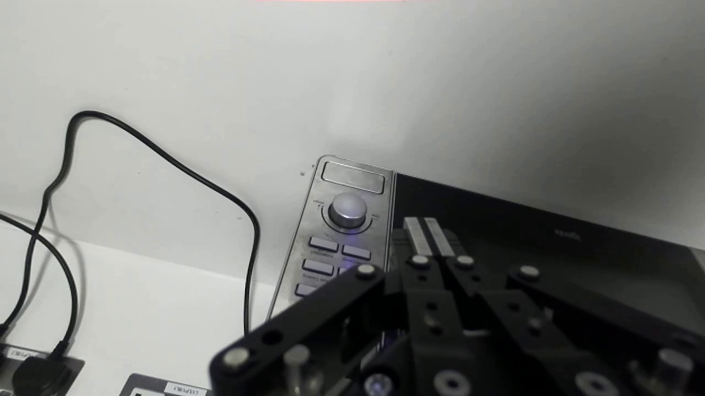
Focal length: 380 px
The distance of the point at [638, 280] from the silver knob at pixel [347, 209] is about 27.9cm.
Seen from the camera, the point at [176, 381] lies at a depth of 49.0cm.
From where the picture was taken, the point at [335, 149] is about 38.8cm away.
